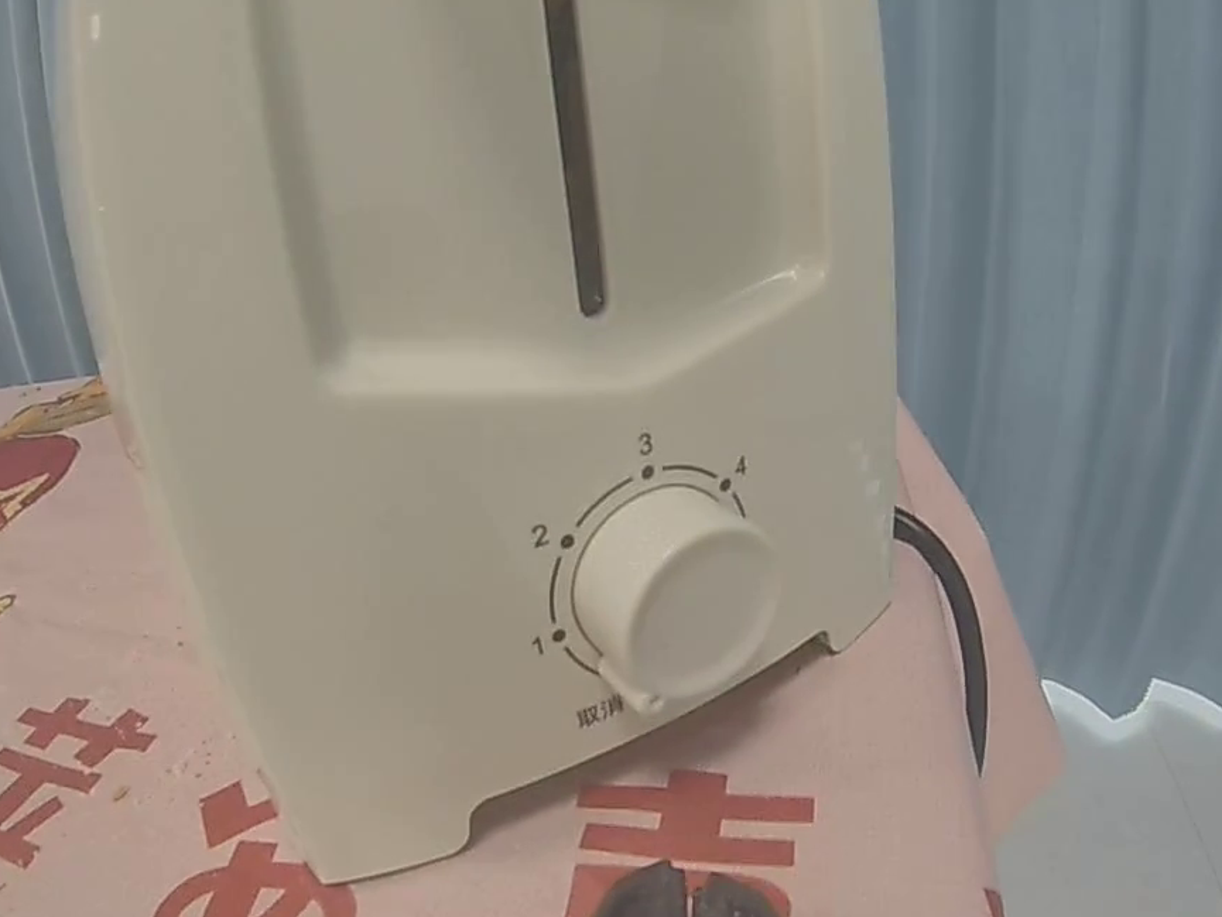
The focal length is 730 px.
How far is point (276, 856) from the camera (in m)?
0.111
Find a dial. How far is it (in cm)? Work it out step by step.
Position in the image: (674, 599)
Endpoints: (588, 640), (771, 548)
Span in the image = sqrt((771 - 588)**2 + (640 - 548)**2) = 205 px
Real span ~ 2.9 cm
Distance from the camera = focal length * real span / span in the image = 730 * 2.9 / 205 = 10.3 cm
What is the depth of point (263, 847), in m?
0.113
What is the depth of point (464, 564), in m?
0.094
